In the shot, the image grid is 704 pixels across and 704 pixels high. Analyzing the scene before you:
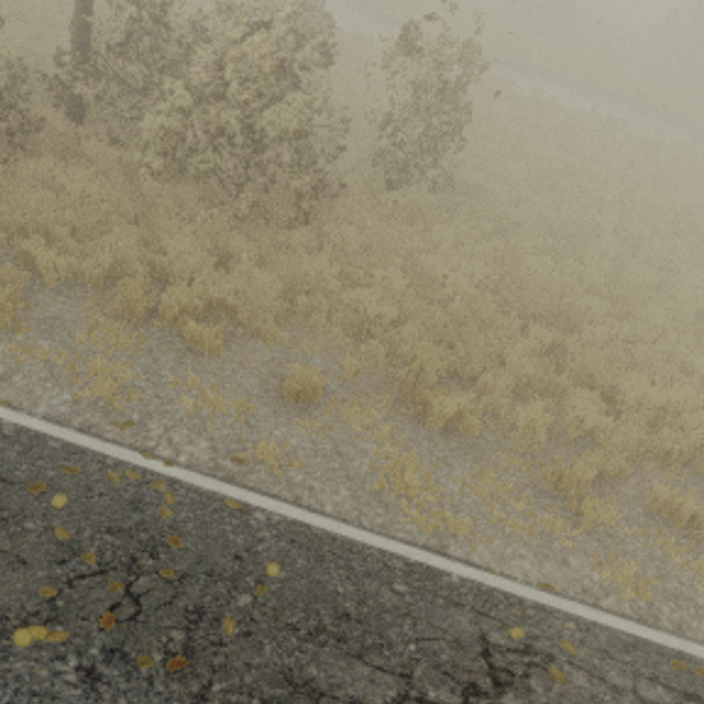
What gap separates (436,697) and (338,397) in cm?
410

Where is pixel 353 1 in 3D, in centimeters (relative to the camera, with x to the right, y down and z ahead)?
(5, -1266, 3097)

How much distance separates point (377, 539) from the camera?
277 inches

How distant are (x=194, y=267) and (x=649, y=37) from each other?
32.1 meters

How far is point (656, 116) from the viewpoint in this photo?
27.1 m

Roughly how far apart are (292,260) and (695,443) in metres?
5.75

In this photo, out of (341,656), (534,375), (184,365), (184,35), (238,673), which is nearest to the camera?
(238,673)

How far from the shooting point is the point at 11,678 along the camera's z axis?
4.98 metres

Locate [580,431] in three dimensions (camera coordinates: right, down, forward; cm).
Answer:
(272, 99, 926)

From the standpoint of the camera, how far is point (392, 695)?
5.55 m

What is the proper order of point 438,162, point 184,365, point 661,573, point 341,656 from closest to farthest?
1. point 341,656
2. point 661,573
3. point 184,365
4. point 438,162

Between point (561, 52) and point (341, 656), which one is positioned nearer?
point (341, 656)

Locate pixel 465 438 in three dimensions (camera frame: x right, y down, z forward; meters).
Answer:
(1.31, 1.05, 8.96)

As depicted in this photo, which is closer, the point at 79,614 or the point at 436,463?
the point at 79,614

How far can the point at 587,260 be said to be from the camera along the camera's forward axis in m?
13.6

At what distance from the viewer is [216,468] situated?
752 cm

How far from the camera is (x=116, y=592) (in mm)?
5786

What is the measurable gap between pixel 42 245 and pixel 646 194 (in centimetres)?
1265

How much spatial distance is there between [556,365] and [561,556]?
420cm

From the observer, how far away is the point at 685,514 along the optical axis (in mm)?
8268

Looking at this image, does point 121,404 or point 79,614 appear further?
point 121,404

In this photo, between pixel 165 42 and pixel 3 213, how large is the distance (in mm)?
4332

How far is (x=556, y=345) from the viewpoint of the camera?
1157cm
